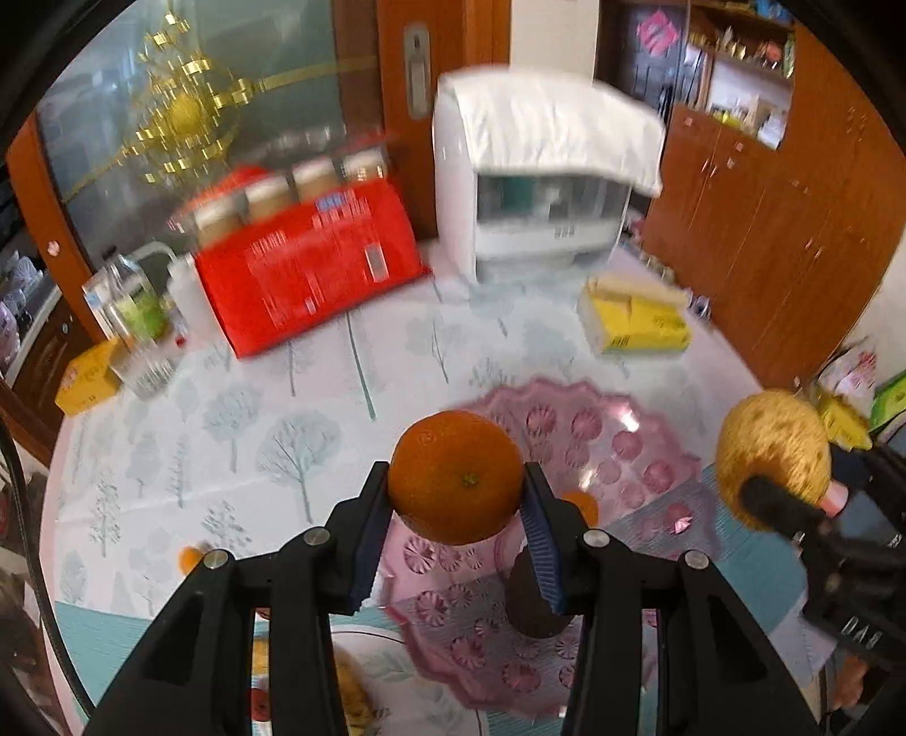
Operator: For the orange, is its width over 8 cm? (yes/no)
Robot: No
Operator: Identify whichever of the orange and the bench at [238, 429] lies farther from the camera.
Robot: The bench
Operator: Report the point-to-point distance between the bench and the orange at [456, 475].
Robot: 35.2 cm
